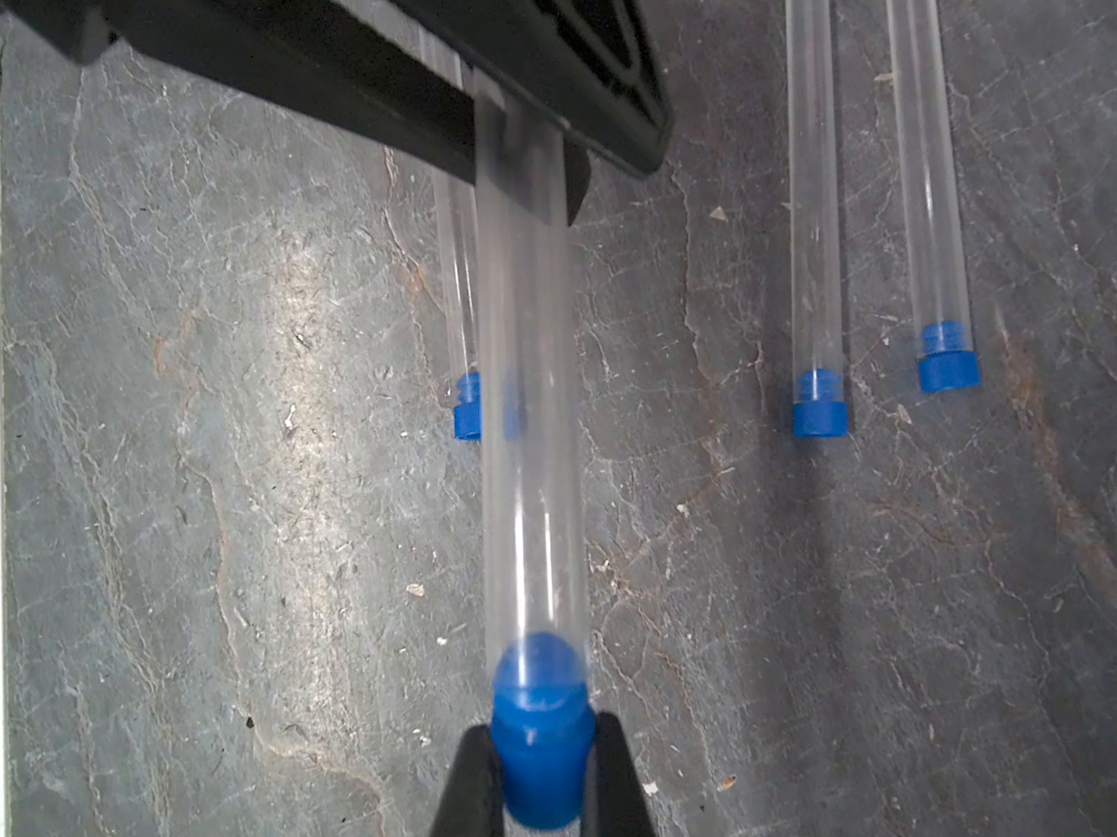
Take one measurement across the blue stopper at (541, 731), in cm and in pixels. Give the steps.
True span ≈ 1.5 cm
Opposite edges: (491, 731), (592, 731)
Span in the image = 592 - 491 = 101 px
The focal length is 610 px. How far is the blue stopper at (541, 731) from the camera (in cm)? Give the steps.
Distance = focal length * true span / span in the image = 610 * 1.5 / 101 = 9.1 cm
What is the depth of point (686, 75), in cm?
21.9
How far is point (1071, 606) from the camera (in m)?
0.197
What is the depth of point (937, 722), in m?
0.198
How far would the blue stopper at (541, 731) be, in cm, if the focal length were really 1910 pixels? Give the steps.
Distance = focal length * true span / span in the image = 1910 * 1.5 / 101 = 28.4 cm
